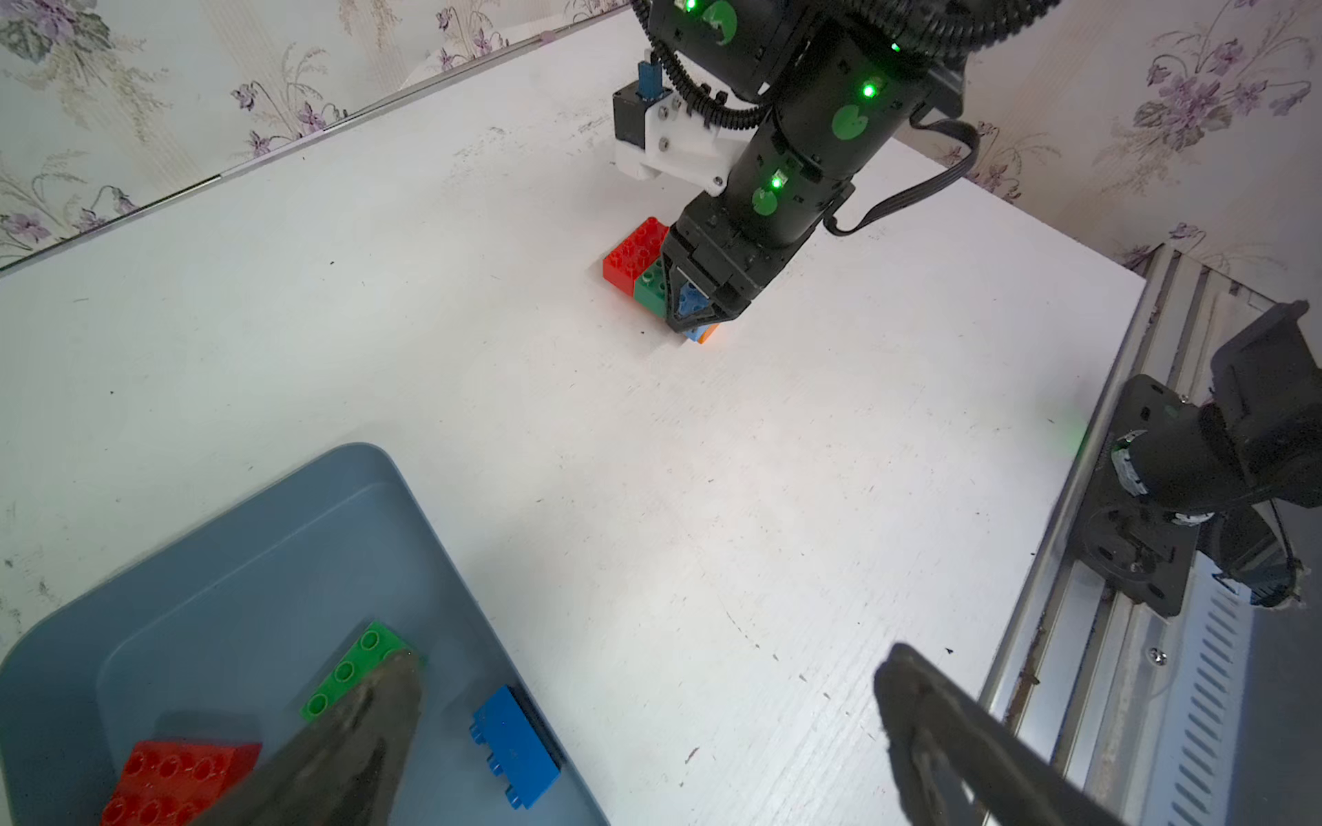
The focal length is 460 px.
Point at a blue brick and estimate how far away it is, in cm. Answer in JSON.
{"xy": [514, 747], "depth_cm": 22.3}
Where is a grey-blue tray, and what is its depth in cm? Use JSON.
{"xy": [287, 514], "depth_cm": 28.2}
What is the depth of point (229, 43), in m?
0.41
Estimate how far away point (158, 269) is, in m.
0.37
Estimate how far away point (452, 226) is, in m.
0.43
